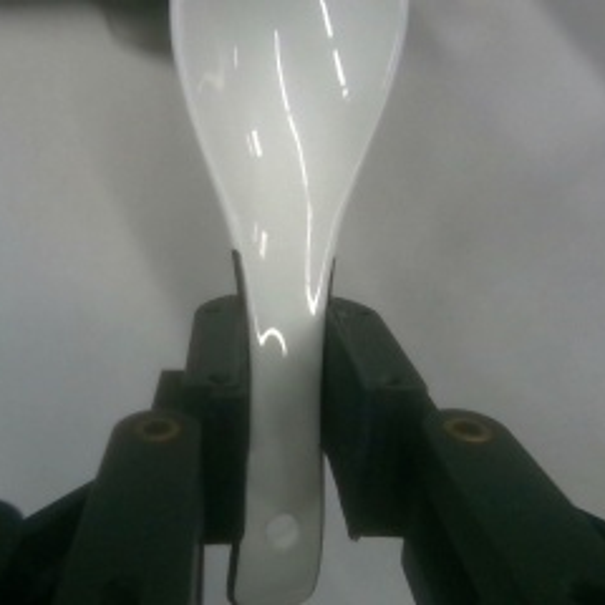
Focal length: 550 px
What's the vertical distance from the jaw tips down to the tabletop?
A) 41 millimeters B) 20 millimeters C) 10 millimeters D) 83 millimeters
A)
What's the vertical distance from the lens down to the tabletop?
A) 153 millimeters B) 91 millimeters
A)
